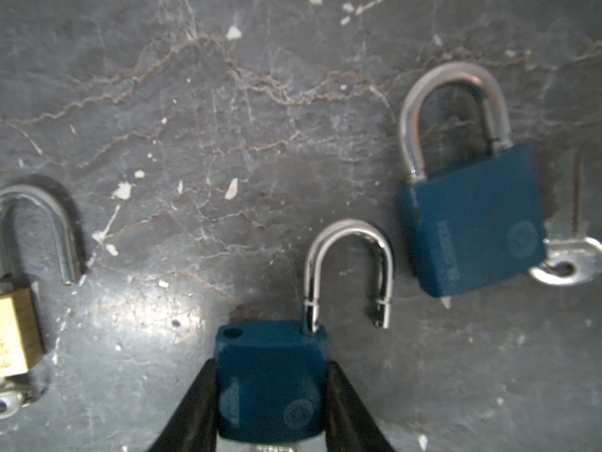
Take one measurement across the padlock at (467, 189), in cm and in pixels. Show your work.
True span: about 6.3 cm
Edge pixels: (444, 64), (486, 286)
Span in the image = sqrt((486 - 444)^2 + (286 - 64)^2) = 226 px
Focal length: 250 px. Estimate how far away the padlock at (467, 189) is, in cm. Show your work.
Depth = focal length * true span / span in the image = 250 * 6.3 / 226 = 7.0 cm
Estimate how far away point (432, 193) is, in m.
0.074
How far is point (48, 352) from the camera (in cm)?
9.6
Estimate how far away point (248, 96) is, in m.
0.082
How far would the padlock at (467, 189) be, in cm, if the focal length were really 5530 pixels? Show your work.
Depth = focal length * true span / span in the image = 5530 * 6.3 / 226 = 154.2 cm
